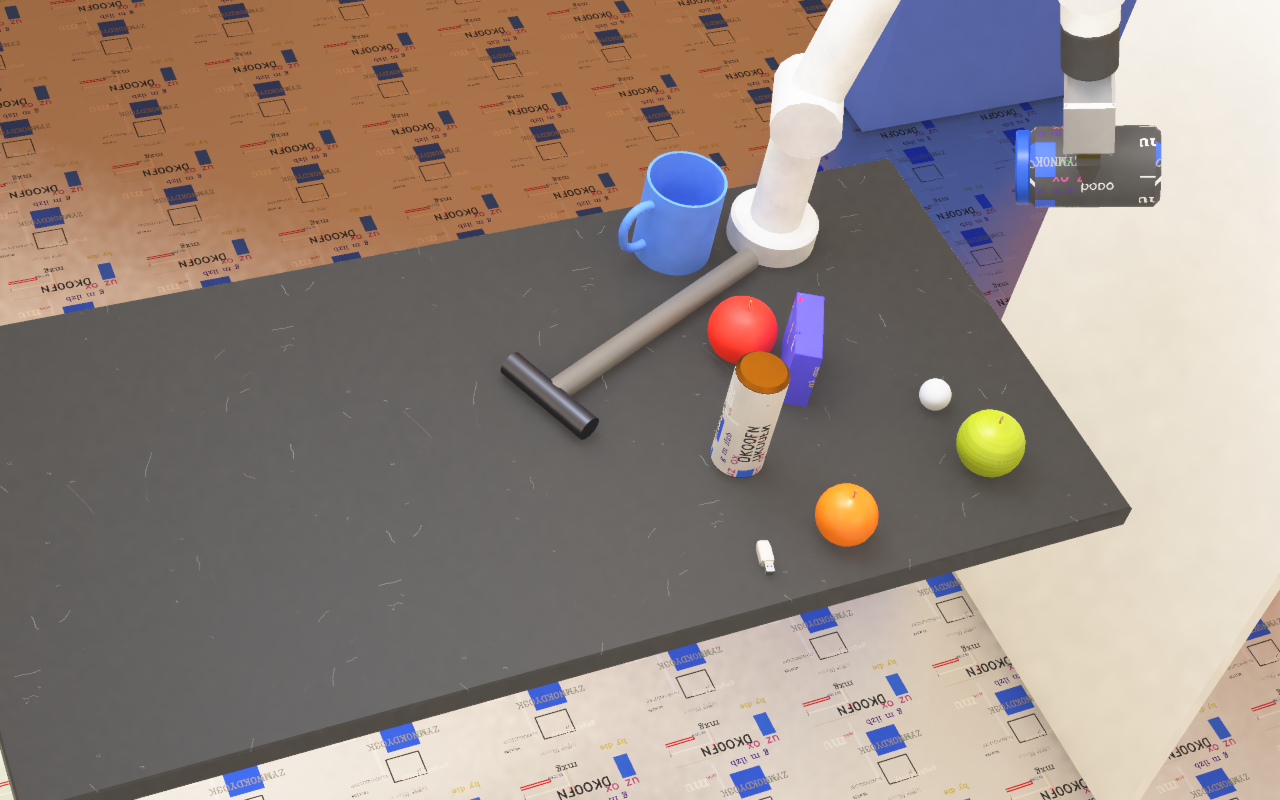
Relative to the camera, the plug near (765, 556) sits at a depth of 1.96 m.
The direct distance between the ball near (935, 394) and the jar near (1111, 182) works out to 0.28 m.
Between the jar near (1111, 182) and the surface at (571, 135), the one that lies farther from the camera is the surface at (571, 135).
